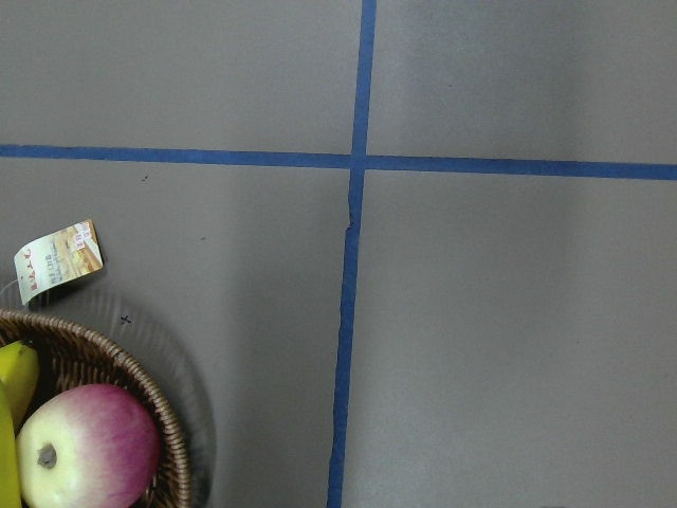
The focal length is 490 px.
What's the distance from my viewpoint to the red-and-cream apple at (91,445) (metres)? Roughly 0.280 metres
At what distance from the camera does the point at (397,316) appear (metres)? Roughly 0.331 metres
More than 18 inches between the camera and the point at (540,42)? No
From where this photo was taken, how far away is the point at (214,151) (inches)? Roughly 14.1 inches
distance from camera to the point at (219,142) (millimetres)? Roughly 356 millimetres
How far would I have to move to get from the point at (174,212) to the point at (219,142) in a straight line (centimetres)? Roughly 6.1 centimetres
